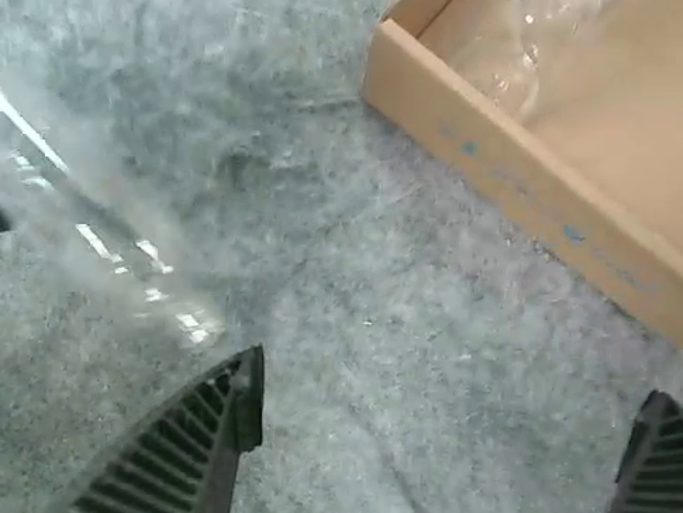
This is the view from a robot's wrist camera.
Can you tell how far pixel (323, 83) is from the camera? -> 25.5 centimeters
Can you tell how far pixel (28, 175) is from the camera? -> 24.3 centimeters
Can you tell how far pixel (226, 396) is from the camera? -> 11.6 centimeters
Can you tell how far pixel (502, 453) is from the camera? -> 23.1 centimeters
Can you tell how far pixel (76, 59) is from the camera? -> 25.3 centimeters
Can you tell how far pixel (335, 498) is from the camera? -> 22.5 centimeters
